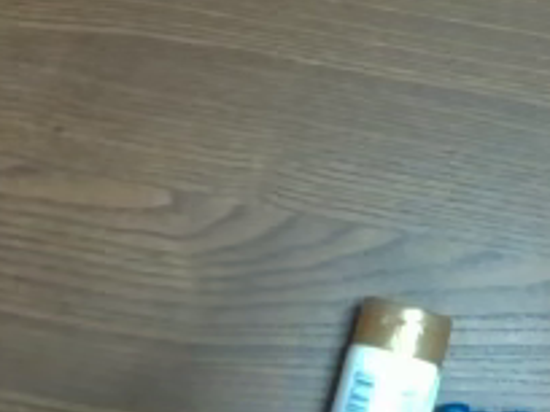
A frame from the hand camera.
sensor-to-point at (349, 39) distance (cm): 52.1
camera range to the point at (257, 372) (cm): 47.2
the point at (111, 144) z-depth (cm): 50.8
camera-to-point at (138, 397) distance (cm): 47.1
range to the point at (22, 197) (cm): 50.1
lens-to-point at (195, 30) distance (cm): 52.4
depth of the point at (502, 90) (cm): 51.1
